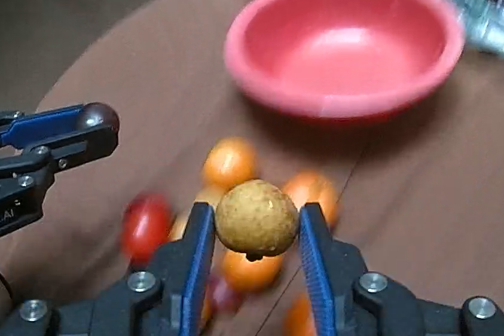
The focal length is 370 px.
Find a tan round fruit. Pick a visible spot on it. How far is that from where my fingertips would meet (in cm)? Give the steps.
Where the fingertips would meet: at (258, 222), depth: about 12.9 cm
Tan round fruit: at (254, 219), depth: about 11.4 cm
Forward = object depth - fingertip depth = 11.4 - 12.9 = -1.5 cm
Right of the fingertips: about -0.1 cm
Down from the fingertips: about -0.5 cm
Straight-line distance = sqrt(forward^2 + right^2 + down^2) = sqrt((-1.5)^2 + (-0.1)^2 + (-0.5)^2) = 1.6 cm
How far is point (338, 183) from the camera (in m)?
0.249
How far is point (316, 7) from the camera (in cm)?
35.2
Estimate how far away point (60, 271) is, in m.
0.240
